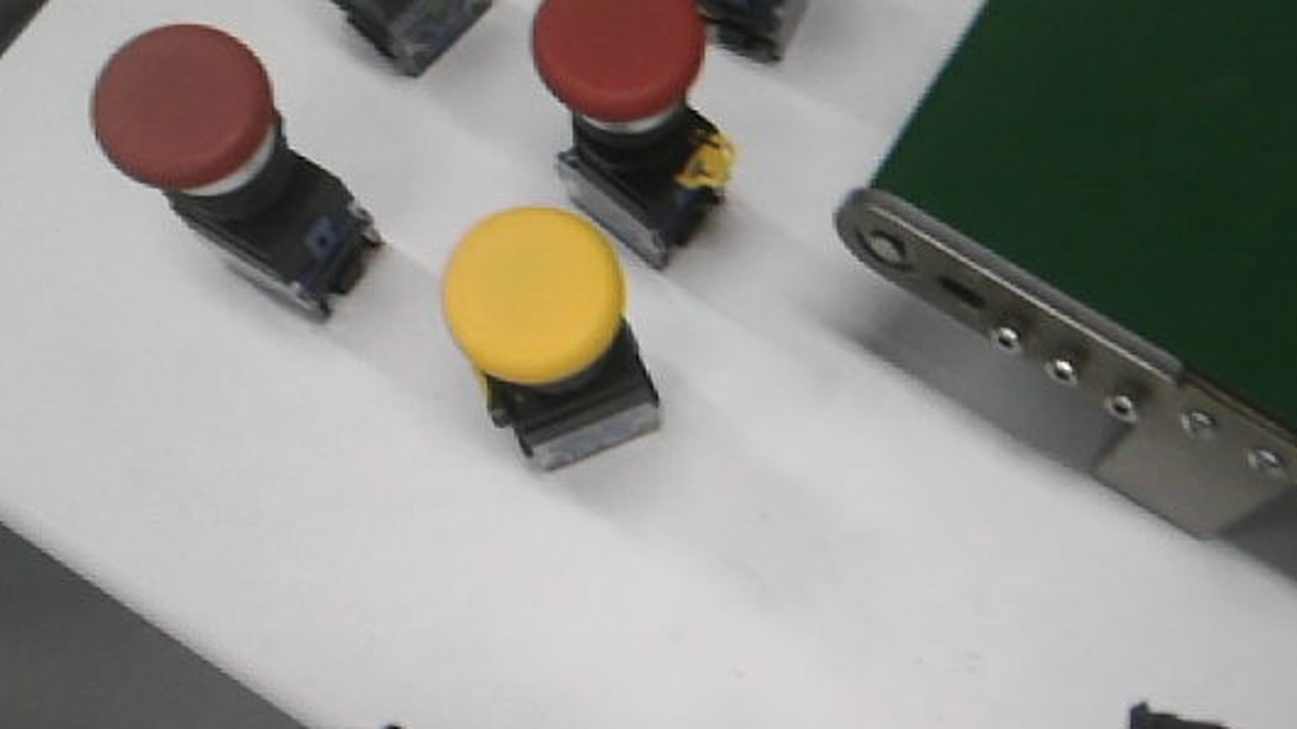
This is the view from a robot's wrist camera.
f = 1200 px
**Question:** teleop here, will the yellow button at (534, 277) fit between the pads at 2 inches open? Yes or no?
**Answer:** yes

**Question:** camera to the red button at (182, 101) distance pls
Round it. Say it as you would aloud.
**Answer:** ten inches

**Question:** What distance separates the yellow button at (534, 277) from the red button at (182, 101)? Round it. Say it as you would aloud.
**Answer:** three inches

